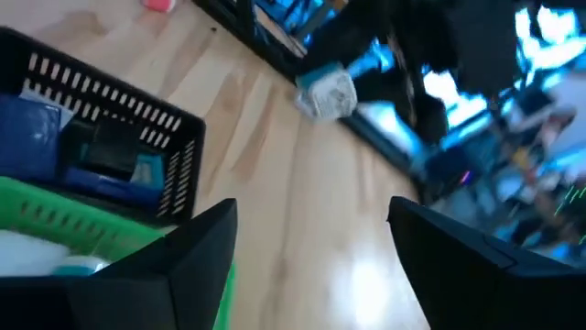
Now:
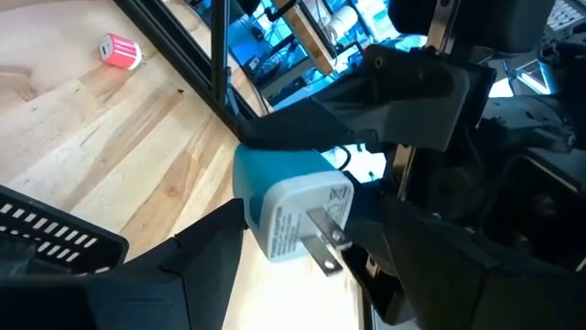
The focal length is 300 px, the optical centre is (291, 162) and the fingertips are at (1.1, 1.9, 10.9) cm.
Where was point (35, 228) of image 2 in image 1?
[136, 114]
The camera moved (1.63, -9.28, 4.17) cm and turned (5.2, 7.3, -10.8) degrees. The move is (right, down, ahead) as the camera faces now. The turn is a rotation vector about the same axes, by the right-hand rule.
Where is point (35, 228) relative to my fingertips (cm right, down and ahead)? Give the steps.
Same point in image 1: (136, 114)
Lens distortion: small
Corrected for the turn = (136, 114) rotated by (-5.2, -7.3, 10.8) degrees = (97, 105)
Shift in y = 105 - 228 = -123 px
Pixels from centre = 105 - 162 = -57 px
Depth = (focal length * move down - pixels from centre * move ahead) / shift = (300 * (-9.28) - (-57) * 4.17) / (-123) = (-2784 - (-237.69)) / (-123) = -2546.31 / (-123) = 20.7 cm
Right of the camera ≈ -18.0 cm
Down from the camera ≈ 4.6 cm
Offset = (right, down, depth) - fingertips = (-18.0, 4.6, 20.7) - (1.1, 1.9, 10.9) = (-19.1, 2.7, 9.8) cm
Is that point where the fingertips would close? no
